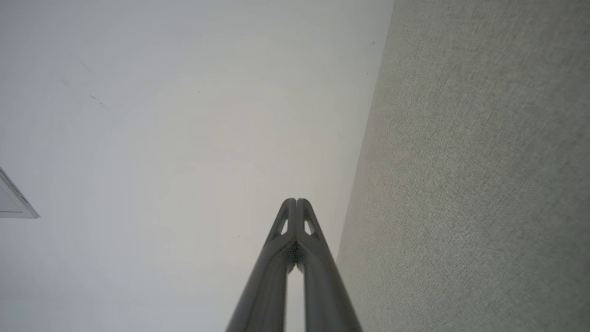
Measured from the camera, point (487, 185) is 145 millimeters away.
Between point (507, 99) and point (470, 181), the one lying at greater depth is point (470, 181).
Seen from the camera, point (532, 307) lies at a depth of 117 millimeters.
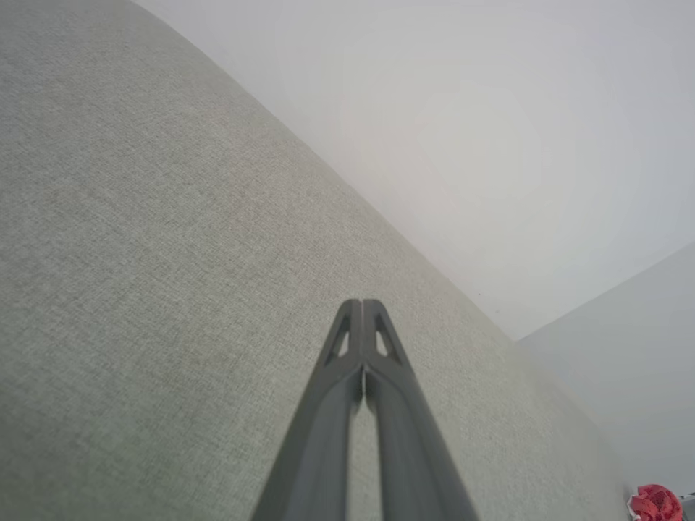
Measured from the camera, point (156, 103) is 299 millimeters away.
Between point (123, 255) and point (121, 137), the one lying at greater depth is point (121, 137).
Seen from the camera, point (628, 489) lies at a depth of 461 millimeters.
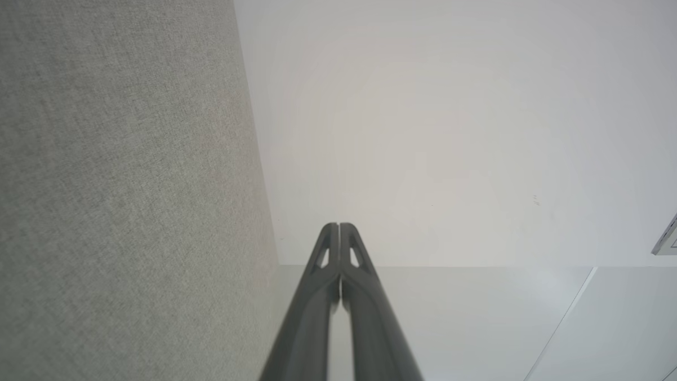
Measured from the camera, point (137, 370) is 180 millimeters away.
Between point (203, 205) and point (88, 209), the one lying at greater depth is point (203, 205).
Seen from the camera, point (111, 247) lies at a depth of 160 millimeters.
